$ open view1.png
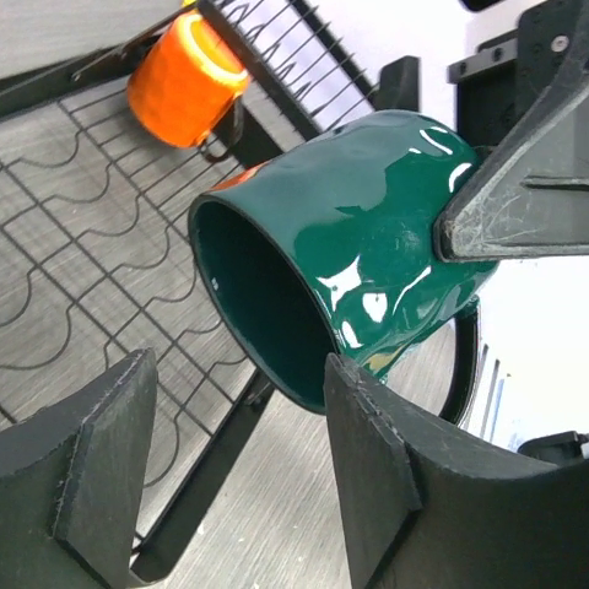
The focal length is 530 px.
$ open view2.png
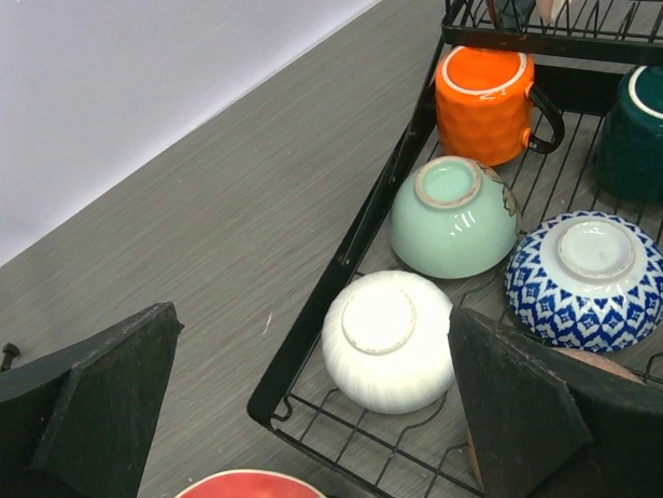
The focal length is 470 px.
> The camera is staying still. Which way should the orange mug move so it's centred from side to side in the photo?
left
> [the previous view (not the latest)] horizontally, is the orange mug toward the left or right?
left
